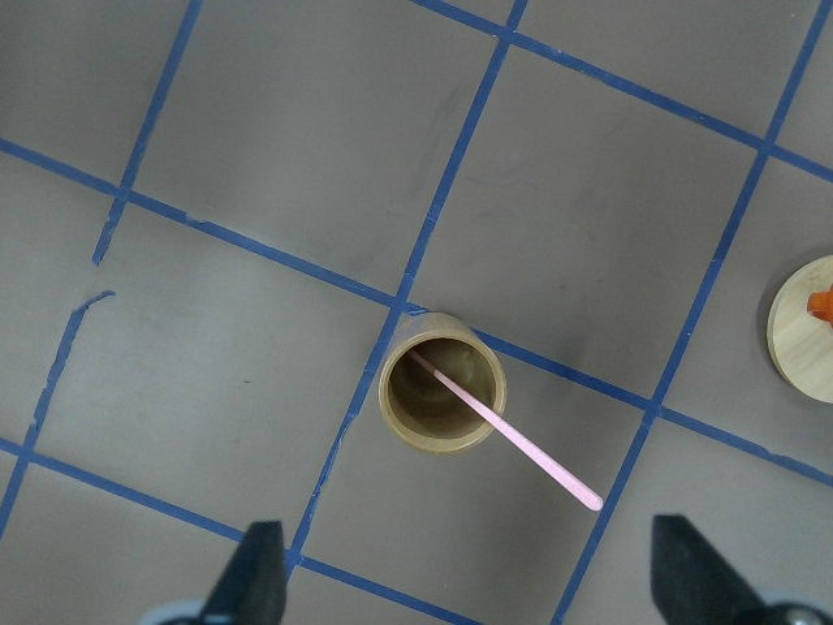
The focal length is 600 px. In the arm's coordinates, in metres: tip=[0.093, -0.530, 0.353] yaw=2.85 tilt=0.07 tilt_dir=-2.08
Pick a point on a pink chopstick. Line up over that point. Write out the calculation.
Pink chopstick: at (560, 474)
Spot straight below the gripper: (429, 371)
Error right in the image ≈ 0.066 m
Error up in the image ≈ -0.035 m
Image right, in the arm's axes = (cos(yaw), sin(yaw)) = (cos(2.85), sin(2.85)) = (-0.958, 0.287)
Image up, in the arm's axes = (-sin(yaw), cos(yaw)) = (-0.287, -0.958)
Move = error right × image right + error up × image up = 0.066 × (-0.958, 0.287) + (-0.035) × (-0.287, -0.958) = (-0.053, 0.052) m
Goal = tip + move = (0.093, -0.530) + (-0.053, 0.052) = (0.040, -0.478) m
Distance to move = √((-0.053)² + 0.052²) = 0.074 m
Lined up before the move (within 0.02 m)? 0.074 ≥ 0.02, so no
